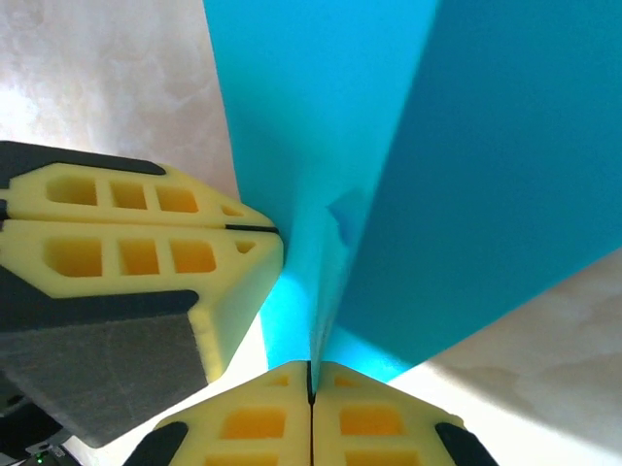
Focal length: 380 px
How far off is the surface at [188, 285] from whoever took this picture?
Roughly 80 millimetres from the viewpoint.
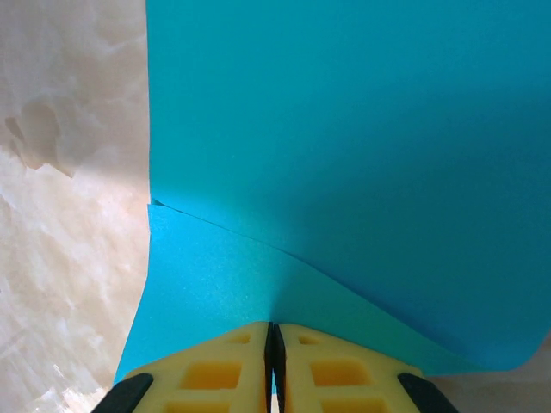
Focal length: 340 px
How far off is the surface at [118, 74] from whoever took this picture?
Roughly 97 millimetres from the viewpoint.
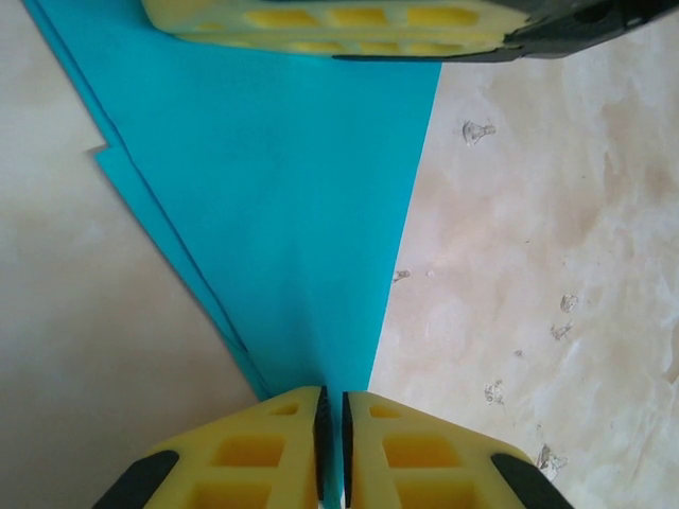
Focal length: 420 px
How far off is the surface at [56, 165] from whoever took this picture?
Roughly 71 millimetres from the viewpoint.
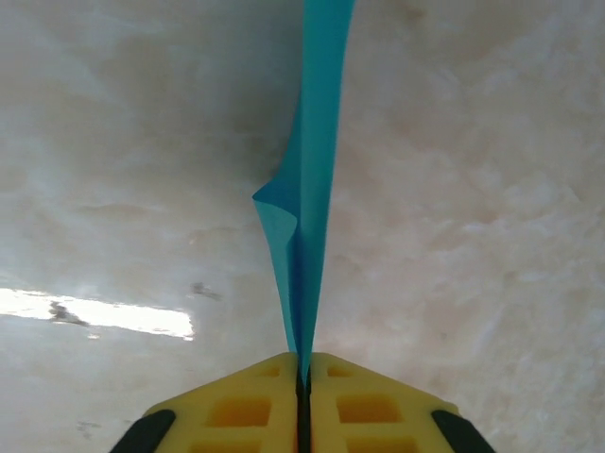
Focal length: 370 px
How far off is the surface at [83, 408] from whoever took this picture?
Roughly 159 millimetres from the viewpoint.
